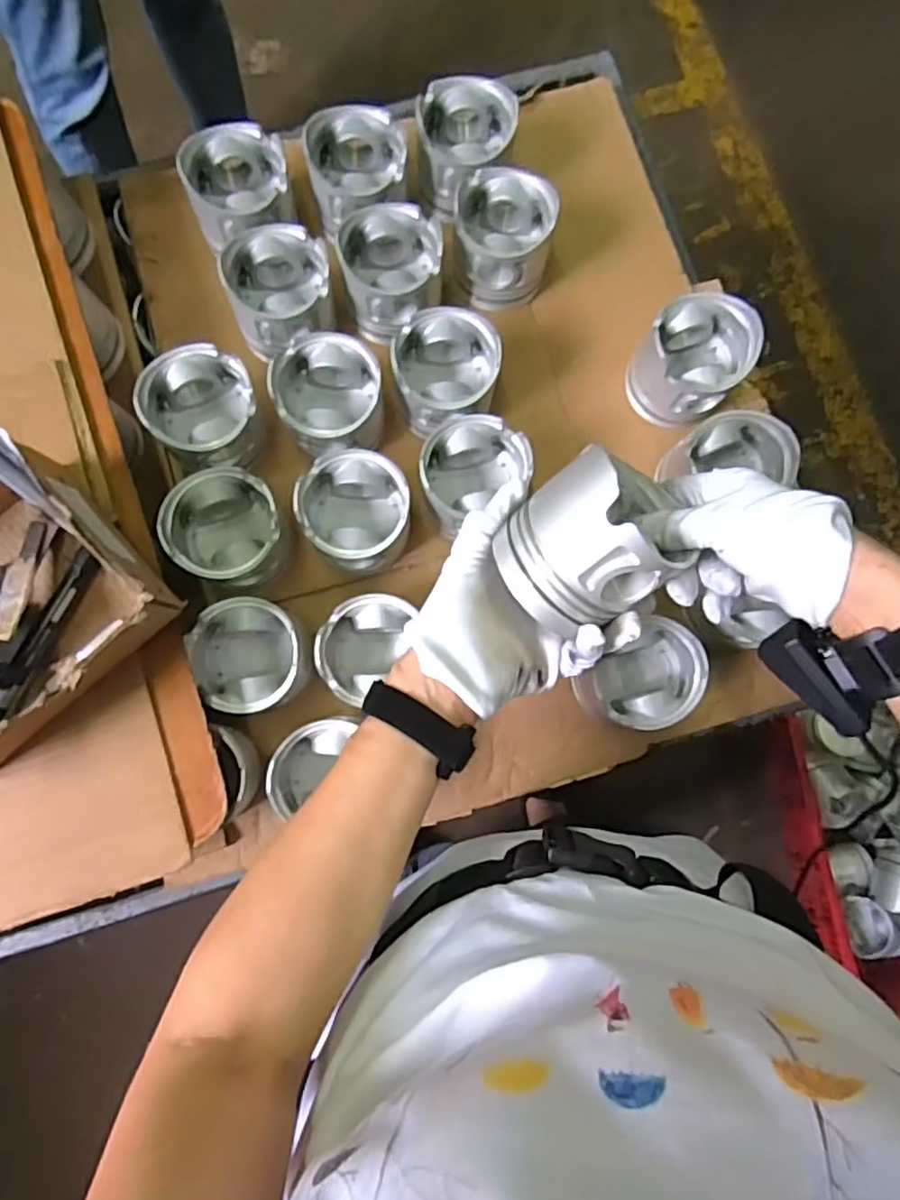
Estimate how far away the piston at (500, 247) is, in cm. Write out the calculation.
Endpoints: (504, 165), (504, 309)
Physical size ≈ 13.9 cm
Apparent size = 309 - 165 = 144 px
Focal length ≈ 670 px
Distance from the camera = focal length · physical size / apparent size = 670 · 13.9 / 144 = 64.7 cm
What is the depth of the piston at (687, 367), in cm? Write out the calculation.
Endpoints: (635, 412), (745, 302)
Physical size ≈ 14.3 cm
Apparent size = √((745 - 635)² + (412 - 302)²) = 156 px
Distance from the camera = focal length · physical size / apparent size = 670 · 14.3 / 156 = 61.4 cm
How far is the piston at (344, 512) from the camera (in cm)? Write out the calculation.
Endpoints: (353, 448), (353, 576)
Physical size ≈ 11.3 cm
Apparent size = 576 - 448 = 128 px
Distance from the camera = focal length · physical size / apparent size = 670 · 11.3 / 128 = 59.1 cm
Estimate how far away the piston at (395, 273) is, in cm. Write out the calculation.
Endpoints: (388, 202), (388, 344)
Physical size ≈ 13.3 cm
Apparent size = 344 - 202 = 142 px
Distance from the camera = focal length · physical size / apparent size = 670 · 13.3 / 142 = 62.8 cm
